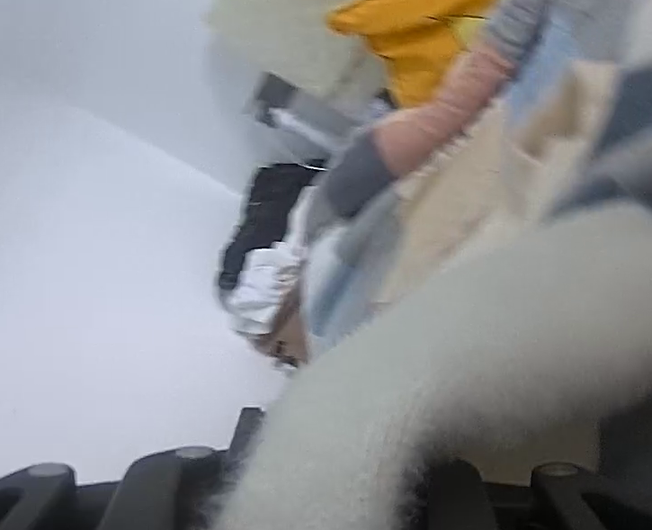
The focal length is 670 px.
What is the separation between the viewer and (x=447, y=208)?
873 mm

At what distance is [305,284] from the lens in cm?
122.8

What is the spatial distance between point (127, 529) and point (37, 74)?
206.5 centimetres

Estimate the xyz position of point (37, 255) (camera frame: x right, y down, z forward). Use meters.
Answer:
(-0.708, -0.025, 1.530)

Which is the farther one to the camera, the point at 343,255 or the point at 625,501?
the point at 343,255

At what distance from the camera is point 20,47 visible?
5.860 ft

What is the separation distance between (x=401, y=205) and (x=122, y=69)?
1154 millimetres

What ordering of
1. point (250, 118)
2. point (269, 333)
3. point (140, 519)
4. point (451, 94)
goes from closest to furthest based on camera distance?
point (140, 519) → point (451, 94) → point (269, 333) → point (250, 118)

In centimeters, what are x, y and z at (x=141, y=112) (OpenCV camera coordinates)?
(-54.7, -45.5, 189.7)

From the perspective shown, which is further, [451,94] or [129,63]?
[129,63]

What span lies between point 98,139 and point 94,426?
0.90 metres

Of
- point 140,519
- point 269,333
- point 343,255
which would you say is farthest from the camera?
point 269,333

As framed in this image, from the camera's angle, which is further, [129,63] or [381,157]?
[129,63]

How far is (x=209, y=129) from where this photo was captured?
1889mm

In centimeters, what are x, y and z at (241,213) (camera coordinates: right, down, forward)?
(-25.0, -15.3, 196.2)

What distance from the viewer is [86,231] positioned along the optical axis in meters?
1.65

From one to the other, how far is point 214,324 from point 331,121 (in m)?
0.60

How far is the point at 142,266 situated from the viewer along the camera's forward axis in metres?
1.68

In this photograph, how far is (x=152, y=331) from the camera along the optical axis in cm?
158.1

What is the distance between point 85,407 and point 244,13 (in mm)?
993

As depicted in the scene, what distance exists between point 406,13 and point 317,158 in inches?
25.28

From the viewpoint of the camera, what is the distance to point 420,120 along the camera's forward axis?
97.3cm

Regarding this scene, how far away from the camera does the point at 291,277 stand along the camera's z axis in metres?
1.55
